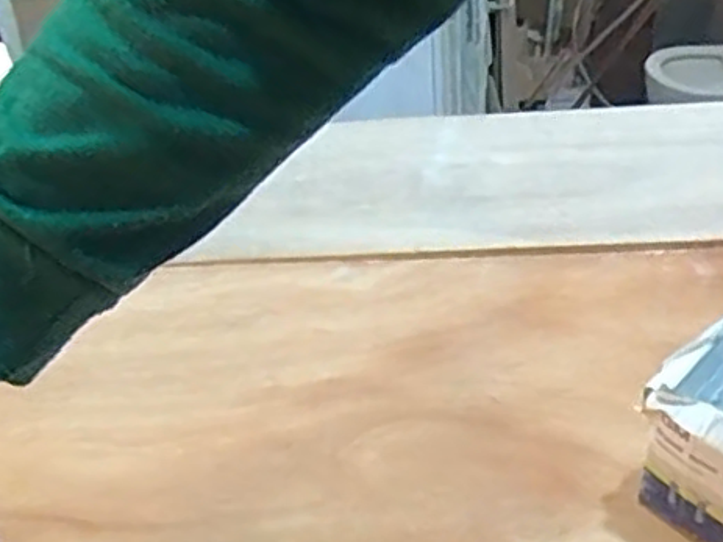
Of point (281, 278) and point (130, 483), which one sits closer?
point (130, 483)

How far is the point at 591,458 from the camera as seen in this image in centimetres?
57.7

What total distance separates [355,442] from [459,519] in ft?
0.308

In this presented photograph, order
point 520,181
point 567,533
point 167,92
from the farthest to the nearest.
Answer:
point 520,181, point 567,533, point 167,92

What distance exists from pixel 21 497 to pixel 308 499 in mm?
193

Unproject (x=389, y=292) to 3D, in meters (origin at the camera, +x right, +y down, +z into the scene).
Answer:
(0.024, 0.018, 0.731)

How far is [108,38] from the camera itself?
279 mm

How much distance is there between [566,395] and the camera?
2.069ft

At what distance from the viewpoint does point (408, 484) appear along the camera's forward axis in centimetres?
57.3

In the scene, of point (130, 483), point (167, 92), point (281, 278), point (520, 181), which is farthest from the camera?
point (520, 181)

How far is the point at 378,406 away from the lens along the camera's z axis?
63.1cm

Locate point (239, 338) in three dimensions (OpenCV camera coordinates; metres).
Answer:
(-0.096, 0.053, 0.699)

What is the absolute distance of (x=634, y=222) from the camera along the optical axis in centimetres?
77.7

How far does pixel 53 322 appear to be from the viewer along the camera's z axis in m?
0.299

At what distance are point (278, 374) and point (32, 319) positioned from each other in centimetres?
38.6

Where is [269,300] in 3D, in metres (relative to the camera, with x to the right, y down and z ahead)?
(-0.076, 0.024, 0.732)

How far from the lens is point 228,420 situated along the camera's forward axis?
63.5cm

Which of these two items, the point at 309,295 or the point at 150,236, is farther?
the point at 309,295

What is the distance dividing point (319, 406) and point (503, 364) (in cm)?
14.1

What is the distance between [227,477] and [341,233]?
0.890 ft

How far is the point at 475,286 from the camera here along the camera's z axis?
0.731 m

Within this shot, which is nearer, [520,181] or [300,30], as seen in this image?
[300,30]

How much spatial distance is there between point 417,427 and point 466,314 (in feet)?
0.411
